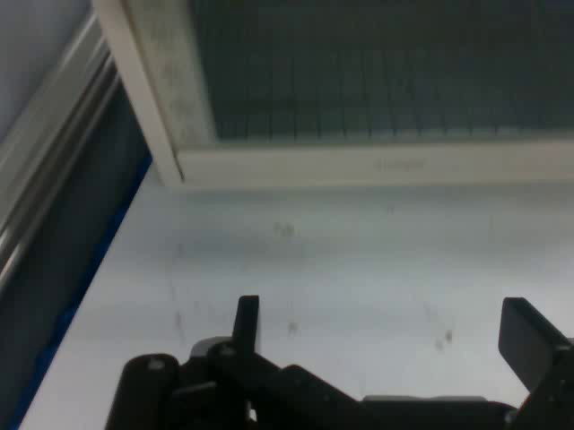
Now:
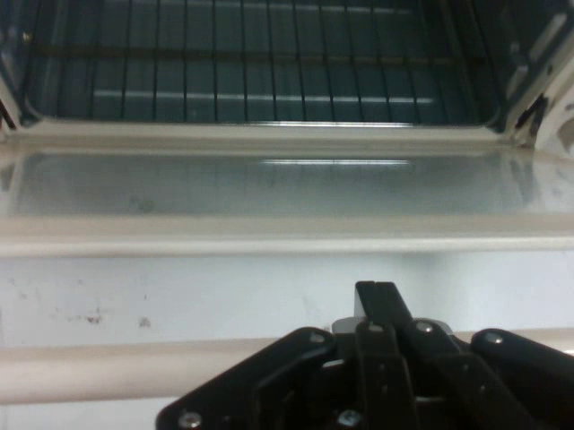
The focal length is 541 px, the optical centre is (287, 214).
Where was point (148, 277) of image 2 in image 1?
[295, 287]
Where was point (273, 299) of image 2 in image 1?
[401, 308]
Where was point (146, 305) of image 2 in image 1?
[295, 311]
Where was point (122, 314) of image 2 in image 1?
[276, 318]
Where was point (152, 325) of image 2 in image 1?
[300, 327]
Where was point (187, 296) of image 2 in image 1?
[328, 303]
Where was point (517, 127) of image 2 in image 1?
out of view
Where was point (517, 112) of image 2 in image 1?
out of view
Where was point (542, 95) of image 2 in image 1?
out of view
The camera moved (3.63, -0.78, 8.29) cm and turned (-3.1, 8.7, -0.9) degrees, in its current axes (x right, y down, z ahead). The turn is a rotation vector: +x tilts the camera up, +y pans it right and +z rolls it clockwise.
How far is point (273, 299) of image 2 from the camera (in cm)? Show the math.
In image 1: (401, 308)
Lens distortion: small
Corrected for the turn = (401, 308) rotated by (3.1, -8.7, 0.9) degrees = (315, 278)
Shift in x = 315 - 273 = 42 px
Pixels from centre = 315 - 287 = 28 px
Depth = (focal length * move right - pixels from centre * move ahead) / shift = (541 * 3.63 - 28 * 8.29) / 42 = (1963.83 - 232.12) / 42 = 1731.71 / 42 = 41.2 cm
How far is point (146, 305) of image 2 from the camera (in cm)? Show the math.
In image 1: (295, 311)
Lens distortion: small
Corrected for the turn = (295, 311) rotated by (3.1, -8.7, 0.9) degrees = (211, 281)
Shift in x = 211 - 146 = 65 px
Pixels from centre = 211 - 287 = -76 px
Depth = (focal length * move right - pixels from centre * move ahead) / shift = (541 * 3.63 - (-76) * 8.29) / 65 = (1963.83 - (-630.04)) / 65 = 2593.87 / 65 = 39.9 cm
